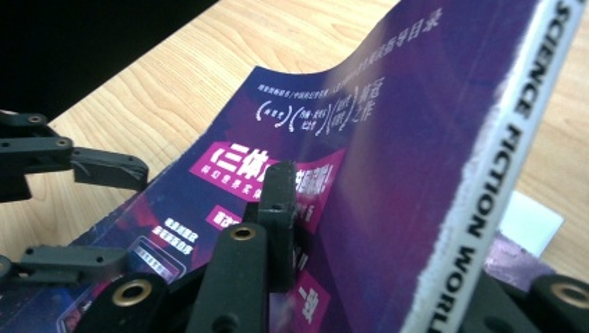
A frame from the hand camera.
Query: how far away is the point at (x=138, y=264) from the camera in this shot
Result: 0.158m
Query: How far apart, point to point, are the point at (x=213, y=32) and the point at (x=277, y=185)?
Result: 0.285m
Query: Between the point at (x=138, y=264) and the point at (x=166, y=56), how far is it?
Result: 0.244m
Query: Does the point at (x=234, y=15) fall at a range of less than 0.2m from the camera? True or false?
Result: False
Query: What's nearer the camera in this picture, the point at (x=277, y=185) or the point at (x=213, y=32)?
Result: The point at (x=277, y=185)
